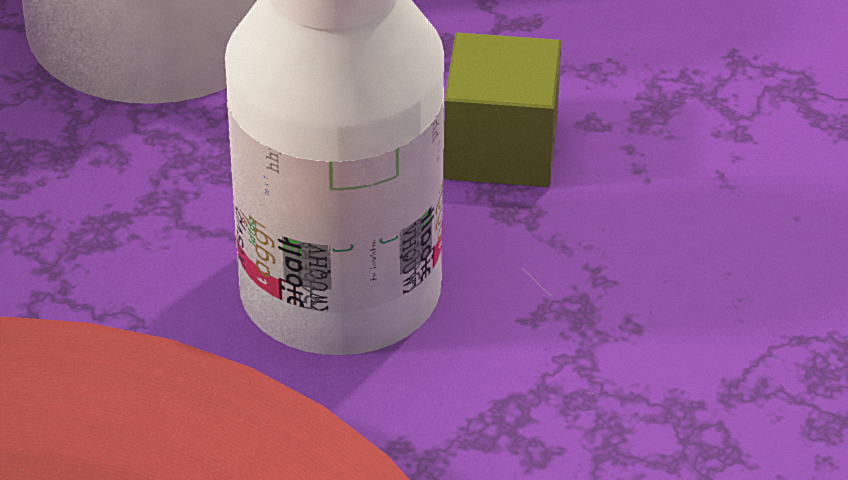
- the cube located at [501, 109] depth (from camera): 660 mm
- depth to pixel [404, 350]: 633 mm
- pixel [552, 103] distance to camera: 658 mm
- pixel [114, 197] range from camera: 673 mm
